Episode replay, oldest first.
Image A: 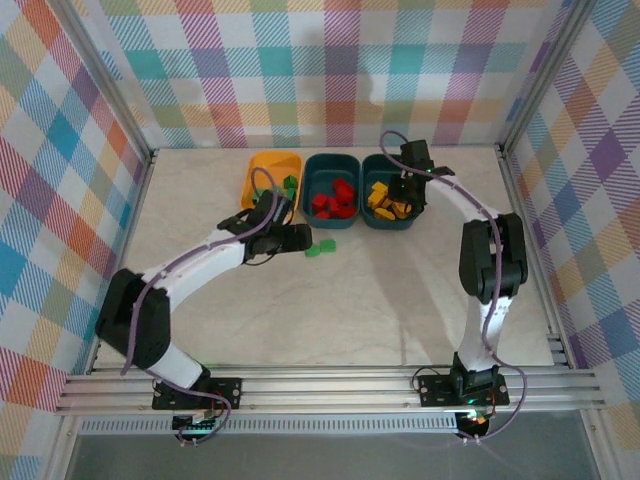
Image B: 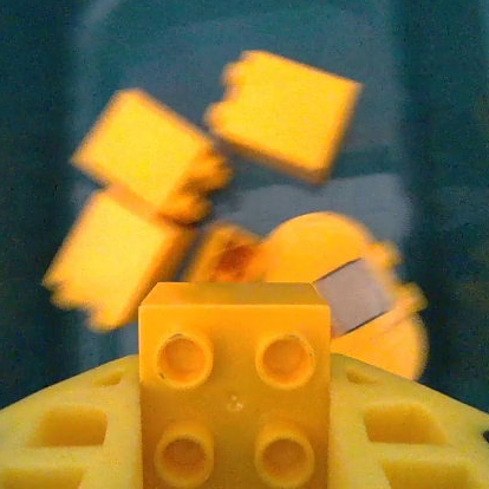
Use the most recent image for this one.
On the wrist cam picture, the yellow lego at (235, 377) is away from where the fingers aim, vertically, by 0.021 m up.
